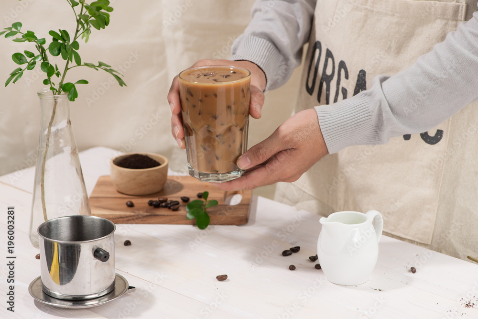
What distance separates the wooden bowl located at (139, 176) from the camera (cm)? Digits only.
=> 99.2
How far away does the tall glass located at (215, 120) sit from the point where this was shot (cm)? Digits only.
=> 78.0
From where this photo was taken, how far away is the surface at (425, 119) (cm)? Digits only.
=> 81.1
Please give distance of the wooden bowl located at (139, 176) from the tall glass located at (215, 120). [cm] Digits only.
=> 25.3
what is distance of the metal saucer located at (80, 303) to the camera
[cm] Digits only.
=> 72.6
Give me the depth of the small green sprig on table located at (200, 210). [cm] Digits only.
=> 93.6
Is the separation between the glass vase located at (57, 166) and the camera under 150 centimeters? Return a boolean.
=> true
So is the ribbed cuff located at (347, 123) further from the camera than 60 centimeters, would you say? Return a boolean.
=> true
